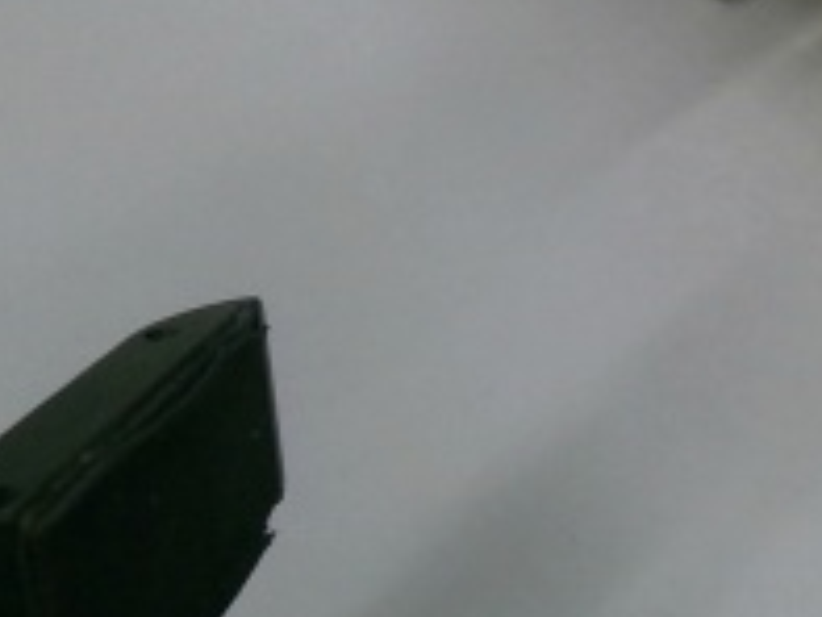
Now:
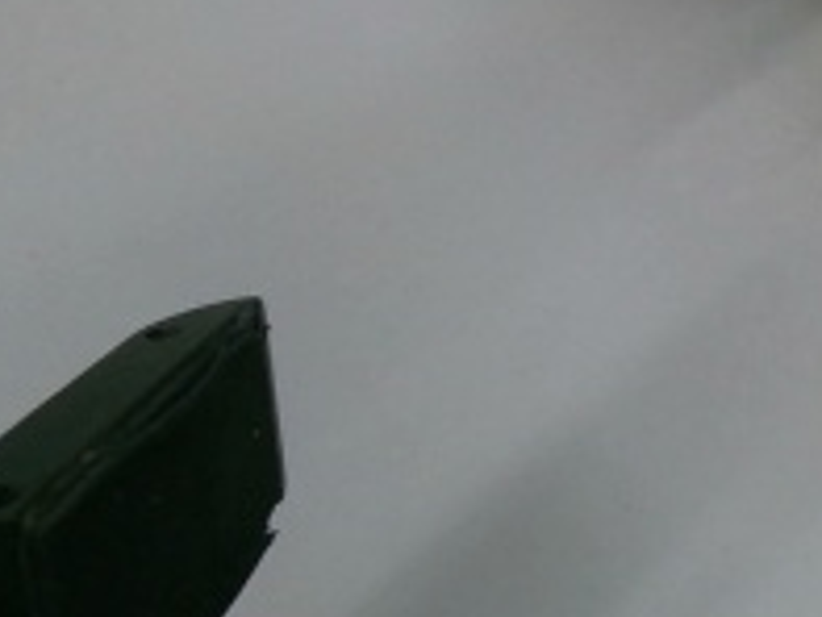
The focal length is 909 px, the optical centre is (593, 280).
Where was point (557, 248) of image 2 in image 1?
[509, 269]
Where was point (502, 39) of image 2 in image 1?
[457, 55]
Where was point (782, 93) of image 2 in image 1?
[740, 111]
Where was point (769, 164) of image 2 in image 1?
[726, 183]
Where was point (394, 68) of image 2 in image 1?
[346, 85]
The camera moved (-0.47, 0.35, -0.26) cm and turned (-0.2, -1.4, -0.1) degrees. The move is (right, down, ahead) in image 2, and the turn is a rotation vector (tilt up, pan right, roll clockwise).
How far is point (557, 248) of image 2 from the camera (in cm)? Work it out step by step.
Match in image 1: (509, 269)
Lens distortion: small
With the camera's turn undone = (509, 269) rotated by (0.2, 1.4, 0.1) degrees = (531, 266)
Parallax in x = 531 − 557 = -26 px
Pixels from centre = 531 − 593 = -62 px
Depth = (focal length × move right − pixels from centre × move ahead) ÷ parallax = (909 × (-0.47) − (-62) × (-0.26)) ÷ (-26) = (-427.23 − 16.12) ÷ (-26) = -443.35 ÷ (-26) = 17.1 cm
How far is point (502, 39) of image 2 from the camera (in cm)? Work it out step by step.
Match in image 1: (457, 55)
Lens distortion: small
With the camera's turn undone = (457, 55) rotated by (0.2, 1.4, 0.1) degrees = (480, 52)
Parallax in x = 480 − 502 = -22 px
Pixels from centre = 480 − 593 = -113 px
Depth = (focal length × move right − pixels from centre × move ahead) ÷ parallax = (909 × (-0.47) − (-113) × (-0.26)) ÷ (-22) = (-427.23 − 29.38) ÷ (-22) = -456.61 ÷ (-22) = 20.8 cm
